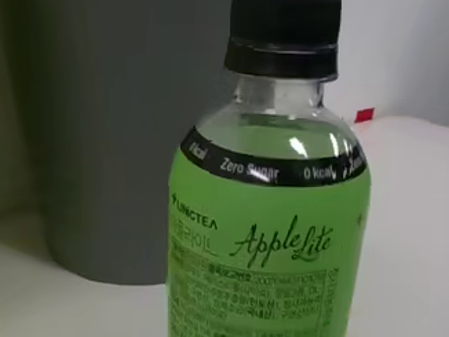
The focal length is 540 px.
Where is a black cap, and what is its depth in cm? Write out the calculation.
Position in the image: (265, 29)
Endpoints: (230, 27), (337, 37)
Span in the image = sqrt((337 - 230)**2 + (37 - 27)**2) = 107 px
True span ~ 2.8 cm
Distance = focal length * true span / span in the image = 540 * 2.8 / 107 = 14.1 cm
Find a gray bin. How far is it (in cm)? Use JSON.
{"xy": [106, 54], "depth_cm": 30.4}
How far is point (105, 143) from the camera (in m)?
0.34
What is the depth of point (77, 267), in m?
0.39
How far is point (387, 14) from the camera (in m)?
0.71
